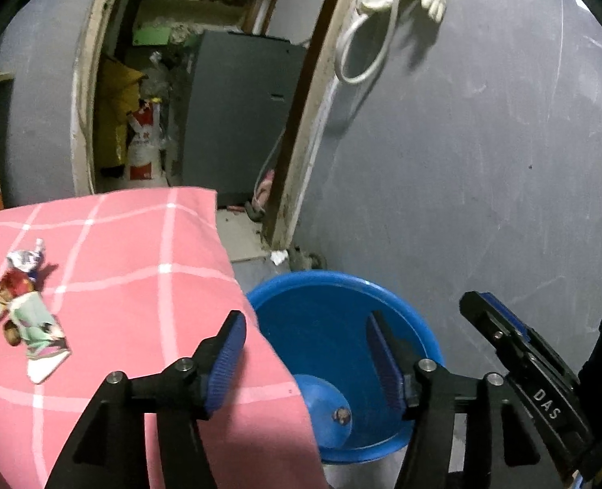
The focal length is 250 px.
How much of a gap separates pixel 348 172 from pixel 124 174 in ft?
4.458

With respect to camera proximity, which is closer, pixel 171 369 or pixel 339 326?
pixel 171 369

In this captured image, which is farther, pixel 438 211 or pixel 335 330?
pixel 438 211

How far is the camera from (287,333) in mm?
403

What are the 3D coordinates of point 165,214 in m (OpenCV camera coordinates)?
(-0.139, -0.031, 0.229)

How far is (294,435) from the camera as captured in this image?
0.388 ft

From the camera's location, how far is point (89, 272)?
156mm

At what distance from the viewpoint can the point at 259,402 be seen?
12.2 centimetres

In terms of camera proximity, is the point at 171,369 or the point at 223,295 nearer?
the point at 171,369

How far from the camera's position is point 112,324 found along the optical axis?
0.414 ft

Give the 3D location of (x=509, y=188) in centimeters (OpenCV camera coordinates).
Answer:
(47.0, -13.1, 40.6)

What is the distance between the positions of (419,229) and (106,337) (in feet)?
2.295

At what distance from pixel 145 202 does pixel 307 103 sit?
0.680 m

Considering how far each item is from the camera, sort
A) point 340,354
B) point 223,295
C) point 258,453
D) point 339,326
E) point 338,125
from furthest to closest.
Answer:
point 338,125, point 340,354, point 339,326, point 223,295, point 258,453

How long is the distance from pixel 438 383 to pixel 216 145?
1110 mm

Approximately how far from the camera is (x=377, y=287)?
1.195 feet

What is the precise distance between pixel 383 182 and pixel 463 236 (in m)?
0.297

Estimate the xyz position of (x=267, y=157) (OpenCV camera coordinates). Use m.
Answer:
(-0.164, -0.426, 1.161)

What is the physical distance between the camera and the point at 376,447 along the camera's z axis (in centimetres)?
16.8

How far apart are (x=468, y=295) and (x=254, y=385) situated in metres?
0.149

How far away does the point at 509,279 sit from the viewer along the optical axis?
1.400 feet

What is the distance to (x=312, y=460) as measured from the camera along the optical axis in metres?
0.113

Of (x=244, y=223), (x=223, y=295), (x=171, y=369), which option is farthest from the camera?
(x=244, y=223)
